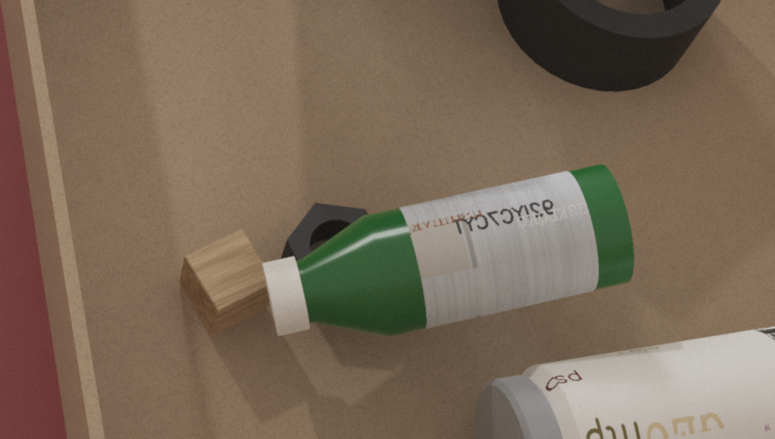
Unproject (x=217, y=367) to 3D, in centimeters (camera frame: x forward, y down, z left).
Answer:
(61.2, 6.2, 7.1)

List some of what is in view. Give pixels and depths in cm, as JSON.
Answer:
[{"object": "cube", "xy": [225, 282], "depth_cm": 60.0}]

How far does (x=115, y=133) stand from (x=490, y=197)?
17.6 centimetres

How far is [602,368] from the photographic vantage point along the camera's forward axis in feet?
1.90

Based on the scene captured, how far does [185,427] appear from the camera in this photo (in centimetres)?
59.8

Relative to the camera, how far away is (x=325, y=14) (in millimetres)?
703

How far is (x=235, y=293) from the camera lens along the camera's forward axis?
0.60m

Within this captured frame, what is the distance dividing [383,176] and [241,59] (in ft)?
0.28

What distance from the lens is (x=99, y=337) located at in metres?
0.61

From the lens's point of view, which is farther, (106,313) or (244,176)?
(244,176)

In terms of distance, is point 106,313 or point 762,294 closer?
point 106,313

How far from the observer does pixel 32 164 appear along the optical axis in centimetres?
58.9

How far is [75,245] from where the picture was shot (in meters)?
0.62

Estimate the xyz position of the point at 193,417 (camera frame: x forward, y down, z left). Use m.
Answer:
(0.601, 0.081, 0.080)

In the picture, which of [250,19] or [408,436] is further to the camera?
[250,19]

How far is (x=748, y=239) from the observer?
69.6 centimetres

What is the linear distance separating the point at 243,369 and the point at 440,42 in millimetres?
196

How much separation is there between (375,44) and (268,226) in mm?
113
